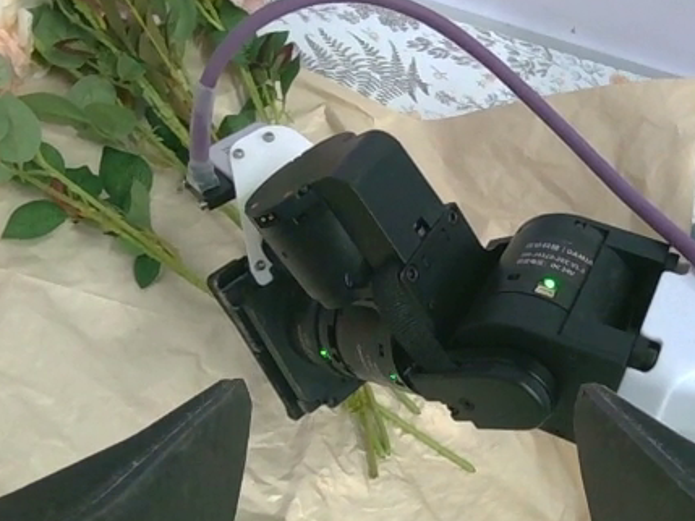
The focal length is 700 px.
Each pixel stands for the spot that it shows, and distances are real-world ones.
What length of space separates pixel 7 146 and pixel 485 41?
19.43 inches

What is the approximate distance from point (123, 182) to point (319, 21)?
0.273m

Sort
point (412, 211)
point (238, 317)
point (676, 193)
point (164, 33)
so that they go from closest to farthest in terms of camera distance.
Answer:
point (412, 211)
point (238, 317)
point (676, 193)
point (164, 33)

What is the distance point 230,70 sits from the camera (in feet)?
1.923

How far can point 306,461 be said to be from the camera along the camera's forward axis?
1.503 ft

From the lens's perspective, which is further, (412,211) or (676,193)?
(676,193)

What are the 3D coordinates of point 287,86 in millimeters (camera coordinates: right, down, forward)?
(-46, -140, 585)

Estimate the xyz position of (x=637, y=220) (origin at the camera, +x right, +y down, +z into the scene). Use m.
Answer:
(0.203, -0.028, 0.470)

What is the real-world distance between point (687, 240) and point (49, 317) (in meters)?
0.380

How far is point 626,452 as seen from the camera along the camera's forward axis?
0.108m

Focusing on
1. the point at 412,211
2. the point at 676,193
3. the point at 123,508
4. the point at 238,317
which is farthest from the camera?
the point at 676,193

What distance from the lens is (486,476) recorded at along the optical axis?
49.3 centimetres

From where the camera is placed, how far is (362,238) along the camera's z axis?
10.63 inches

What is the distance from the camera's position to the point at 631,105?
489 millimetres

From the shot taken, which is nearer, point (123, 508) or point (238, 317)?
point (123, 508)

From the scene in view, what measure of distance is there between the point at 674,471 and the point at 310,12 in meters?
0.661

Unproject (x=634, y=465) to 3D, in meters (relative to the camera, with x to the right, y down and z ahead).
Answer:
(0.046, 0.033, 0.104)

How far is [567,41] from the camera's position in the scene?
0.815 m

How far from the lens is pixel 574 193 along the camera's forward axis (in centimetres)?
50.8

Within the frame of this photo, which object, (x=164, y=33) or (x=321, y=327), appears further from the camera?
(x=164, y=33)

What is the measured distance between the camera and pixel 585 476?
13.4cm

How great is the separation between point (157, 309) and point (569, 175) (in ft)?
1.018

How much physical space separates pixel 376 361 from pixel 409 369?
2.1 centimetres
